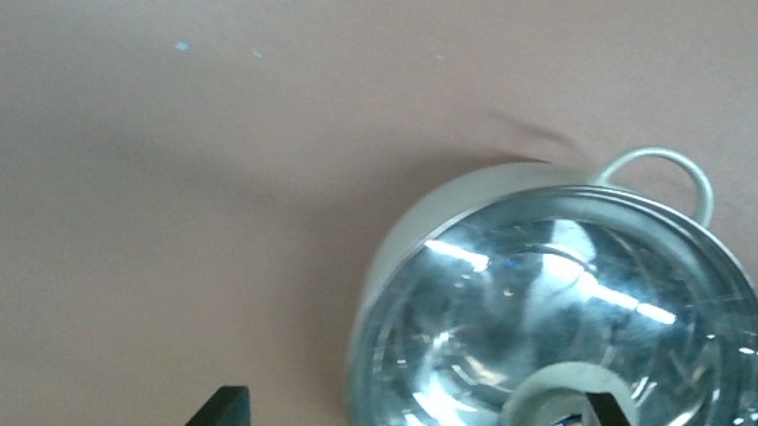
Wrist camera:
Prompt: What lateral correction lines the TCP up with the lid at (596, 277), in inches?
Response: It's 4.3 in right.

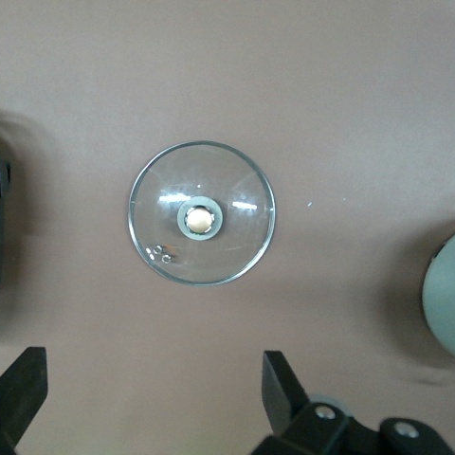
Prompt: What lateral correction lines the TCP up with the lid at (204, 210), in inches?
Response: It's 1.9 in right.

